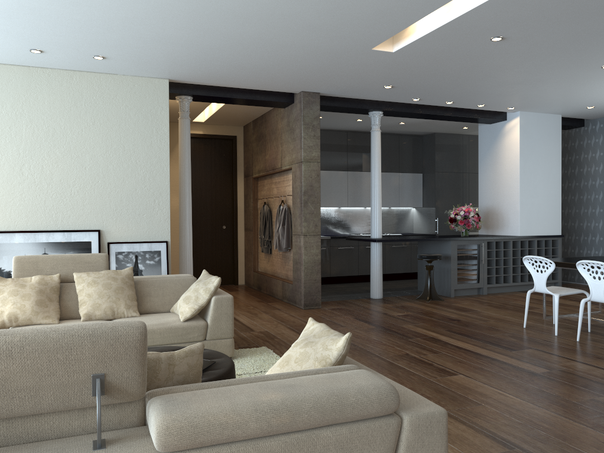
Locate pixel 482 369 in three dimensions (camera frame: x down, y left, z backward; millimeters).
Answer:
(1180, -1490, -4324)

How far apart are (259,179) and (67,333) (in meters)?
7.91

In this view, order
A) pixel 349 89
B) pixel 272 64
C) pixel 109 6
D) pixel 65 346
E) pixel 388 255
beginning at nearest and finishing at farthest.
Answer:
pixel 65 346, pixel 109 6, pixel 272 64, pixel 349 89, pixel 388 255

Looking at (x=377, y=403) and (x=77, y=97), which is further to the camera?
(x=77, y=97)

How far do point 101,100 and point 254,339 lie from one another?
3353mm

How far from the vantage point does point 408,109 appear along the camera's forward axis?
815 cm

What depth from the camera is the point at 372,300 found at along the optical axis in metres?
7.91

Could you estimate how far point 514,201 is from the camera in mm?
8759

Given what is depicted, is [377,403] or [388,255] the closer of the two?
[377,403]

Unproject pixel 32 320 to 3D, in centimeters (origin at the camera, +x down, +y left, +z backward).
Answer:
(77, 220, -429)

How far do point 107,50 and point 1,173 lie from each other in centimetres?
186

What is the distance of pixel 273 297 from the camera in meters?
8.29

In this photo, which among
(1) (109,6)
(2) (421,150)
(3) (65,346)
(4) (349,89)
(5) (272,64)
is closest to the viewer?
(3) (65,346)

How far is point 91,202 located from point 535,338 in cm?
515

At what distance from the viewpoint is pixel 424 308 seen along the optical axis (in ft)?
23.7

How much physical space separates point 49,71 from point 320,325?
5.10m

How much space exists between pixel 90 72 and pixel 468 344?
519 cm

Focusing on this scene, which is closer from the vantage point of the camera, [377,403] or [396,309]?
[377,403]

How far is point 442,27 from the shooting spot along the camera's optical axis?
480cm

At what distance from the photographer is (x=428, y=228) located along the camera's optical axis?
1098cm

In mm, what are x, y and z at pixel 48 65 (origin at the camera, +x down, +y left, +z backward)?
(-1812, 2855, -5910)

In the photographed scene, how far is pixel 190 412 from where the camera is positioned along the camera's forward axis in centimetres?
154

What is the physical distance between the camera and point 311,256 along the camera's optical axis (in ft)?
23.8
